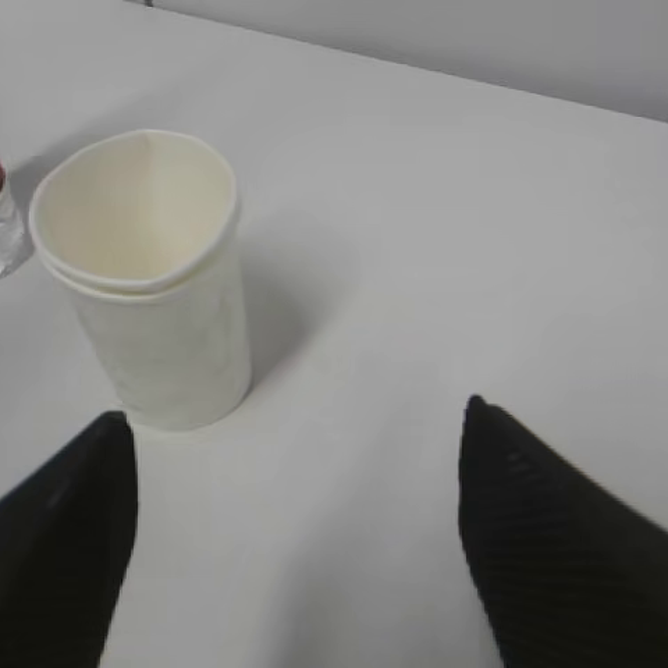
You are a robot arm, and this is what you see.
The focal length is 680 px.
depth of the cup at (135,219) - 24.5 cm
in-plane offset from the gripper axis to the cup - 5.5 cm to the left and 0.1 cm up
